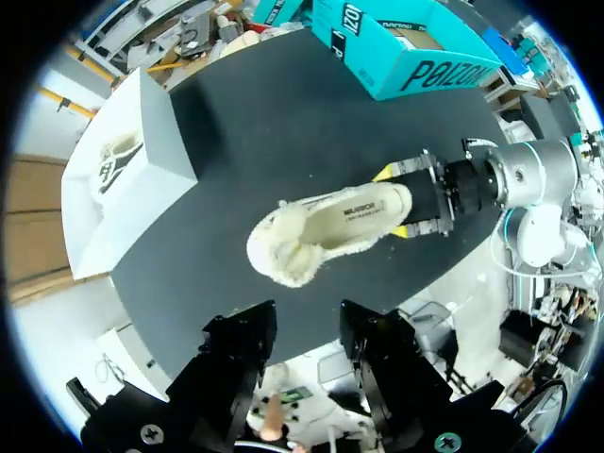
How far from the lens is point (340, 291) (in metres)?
0.331

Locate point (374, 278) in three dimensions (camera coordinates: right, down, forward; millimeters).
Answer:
(118, 82, 330)

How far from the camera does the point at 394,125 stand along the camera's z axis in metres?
0.320

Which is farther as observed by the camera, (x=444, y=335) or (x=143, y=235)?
(x=444, y=335)

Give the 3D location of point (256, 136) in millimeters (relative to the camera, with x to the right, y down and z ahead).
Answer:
(-92, -173, 323)

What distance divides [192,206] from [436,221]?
16.30 inches

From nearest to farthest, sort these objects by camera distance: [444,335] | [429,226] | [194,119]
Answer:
[429,226], [194,119], [444,335]

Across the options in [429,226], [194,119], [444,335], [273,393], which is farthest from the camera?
[273,393]

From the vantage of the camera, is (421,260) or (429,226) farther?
(421,260)

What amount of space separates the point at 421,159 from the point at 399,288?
0.750 ft

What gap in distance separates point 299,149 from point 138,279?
0.455m

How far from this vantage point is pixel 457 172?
0.197 m

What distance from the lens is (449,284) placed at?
1.074 m

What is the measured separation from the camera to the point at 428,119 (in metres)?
0.318

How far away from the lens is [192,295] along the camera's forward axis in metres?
0.331

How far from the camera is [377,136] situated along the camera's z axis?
32.1 centimetres

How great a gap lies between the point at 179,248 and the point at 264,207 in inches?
7.45

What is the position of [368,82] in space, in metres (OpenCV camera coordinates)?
(0.118, -0.288, 0.291)

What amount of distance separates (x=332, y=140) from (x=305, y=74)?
17.2 centimetres

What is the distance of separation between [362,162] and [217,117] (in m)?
0.296

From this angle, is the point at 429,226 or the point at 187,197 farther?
the point at 187,197

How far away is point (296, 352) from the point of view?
33.6cm

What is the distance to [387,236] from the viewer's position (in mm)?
327
